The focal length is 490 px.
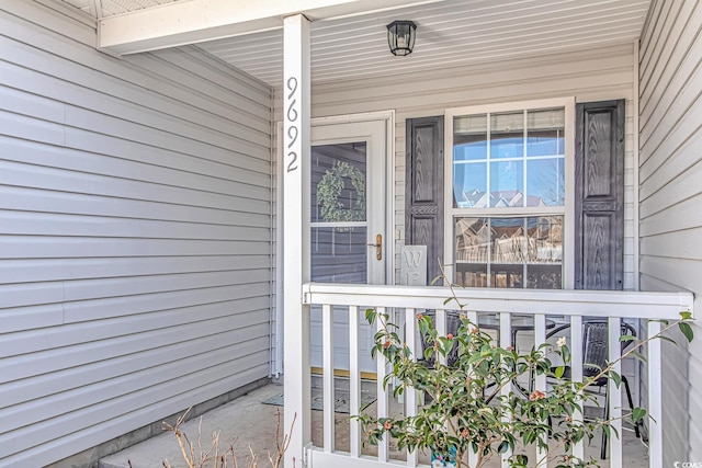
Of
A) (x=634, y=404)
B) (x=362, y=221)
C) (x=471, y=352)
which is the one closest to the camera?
(x=471, y=352)

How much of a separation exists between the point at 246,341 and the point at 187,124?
1.75 m

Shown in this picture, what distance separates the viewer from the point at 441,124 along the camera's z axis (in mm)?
3777

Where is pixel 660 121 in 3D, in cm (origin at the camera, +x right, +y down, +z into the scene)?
(156, -57, 249)

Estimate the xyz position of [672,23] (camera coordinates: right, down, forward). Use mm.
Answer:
(1422, -930, 2182)

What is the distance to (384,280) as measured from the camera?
3959mm

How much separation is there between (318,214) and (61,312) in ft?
7.03

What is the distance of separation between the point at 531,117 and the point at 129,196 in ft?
9.09

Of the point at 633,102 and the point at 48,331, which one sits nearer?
the point at 48,331

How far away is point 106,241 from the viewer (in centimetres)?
283

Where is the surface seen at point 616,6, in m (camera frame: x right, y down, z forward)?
(1.53, -1.31, 2.83)

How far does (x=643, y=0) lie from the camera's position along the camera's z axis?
276cm

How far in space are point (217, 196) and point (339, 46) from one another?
4.61 ft

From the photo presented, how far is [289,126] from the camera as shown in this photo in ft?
8.28

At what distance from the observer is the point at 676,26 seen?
212 cm

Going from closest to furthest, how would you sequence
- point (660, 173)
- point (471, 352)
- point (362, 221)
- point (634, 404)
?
point (471, 352) → point (660, 173) → point (634, 404) → point (362, 221)

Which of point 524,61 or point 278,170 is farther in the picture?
point 278,170

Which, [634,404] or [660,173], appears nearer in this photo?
[660,173]

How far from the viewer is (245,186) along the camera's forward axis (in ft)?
13.2

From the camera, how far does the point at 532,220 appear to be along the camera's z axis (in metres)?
3.56

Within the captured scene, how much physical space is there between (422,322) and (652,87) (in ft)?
6.56

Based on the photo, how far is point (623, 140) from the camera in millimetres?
3311

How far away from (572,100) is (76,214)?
3217 millimetres
